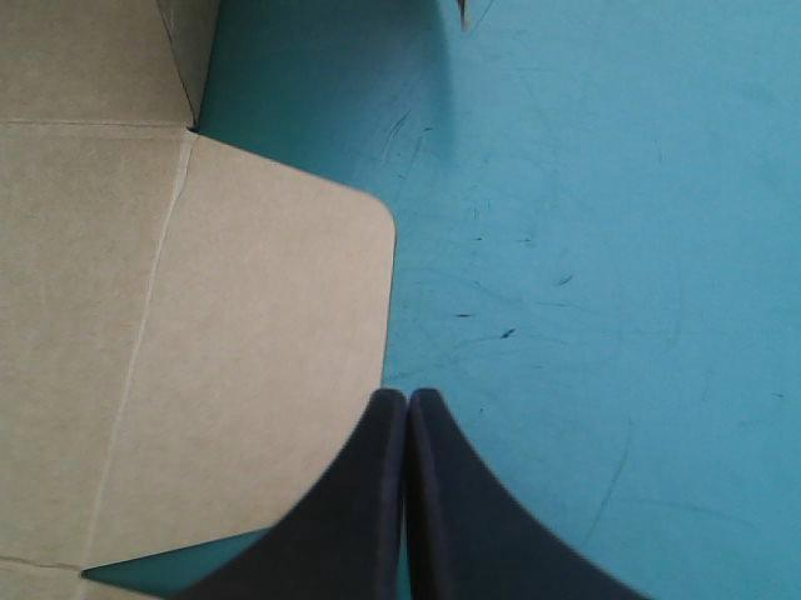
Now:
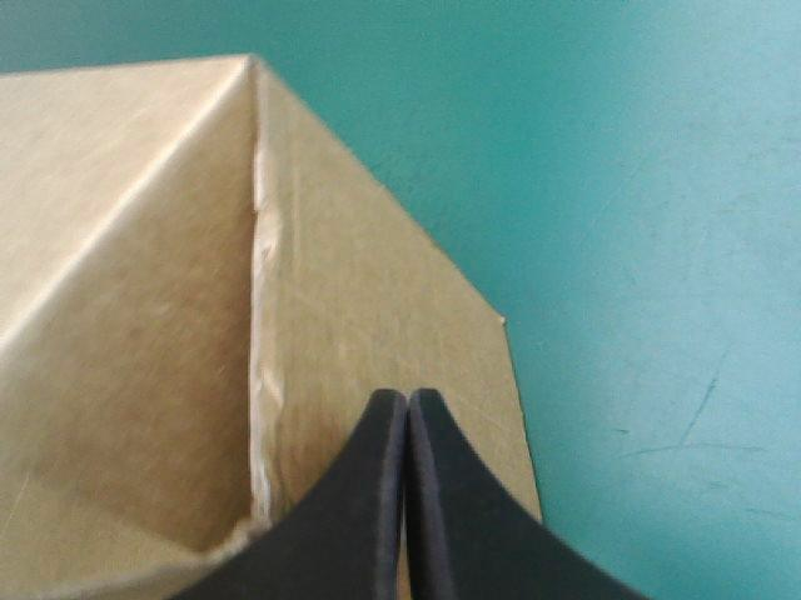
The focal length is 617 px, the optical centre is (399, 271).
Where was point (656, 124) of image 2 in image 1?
out of view
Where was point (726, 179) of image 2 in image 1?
out of view
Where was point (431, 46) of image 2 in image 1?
out of view
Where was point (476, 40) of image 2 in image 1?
out of view
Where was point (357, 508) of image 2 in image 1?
on the gripper
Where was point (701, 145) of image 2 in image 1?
out of view
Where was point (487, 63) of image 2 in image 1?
out of view
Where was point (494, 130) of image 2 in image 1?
out of view
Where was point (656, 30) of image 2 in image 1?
out of view
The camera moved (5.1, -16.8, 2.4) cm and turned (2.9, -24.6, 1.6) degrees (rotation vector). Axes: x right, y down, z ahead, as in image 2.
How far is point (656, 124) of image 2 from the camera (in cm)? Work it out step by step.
Same point in image 1: out of view, so can't triangulate
Estimated depth ≈ 28.4 cm
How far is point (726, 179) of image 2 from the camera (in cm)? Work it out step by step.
Same point in image 1: out of view, so can't triangulate
Estimated depth ≈ 26.2 cm
